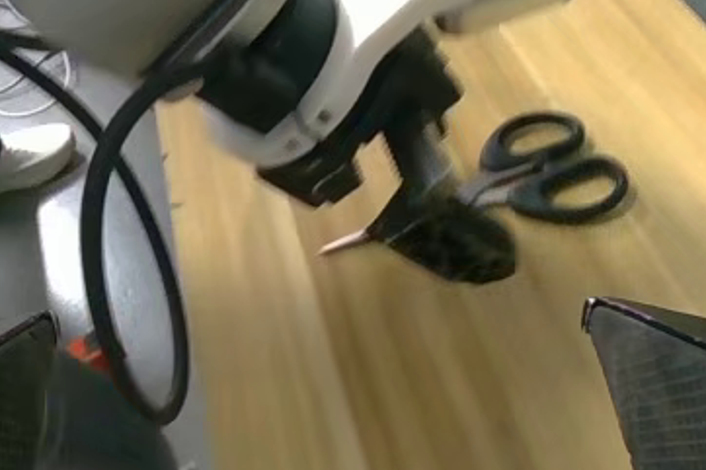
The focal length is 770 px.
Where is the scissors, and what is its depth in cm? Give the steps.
Pixel: (523, 182)
Edge pixels: (482, 153), (628, 182)
Span in the image = sqrt((628 - 482)^2 + (182 - 153)^2) = 149 px
True span ≈ 6.2 cm
Distance = focal length * true span / span in the image = 770 * 6.2 / 149 = 32.0 cm
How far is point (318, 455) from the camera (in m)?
0.276
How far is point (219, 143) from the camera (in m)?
0.233
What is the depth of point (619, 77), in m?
0.368
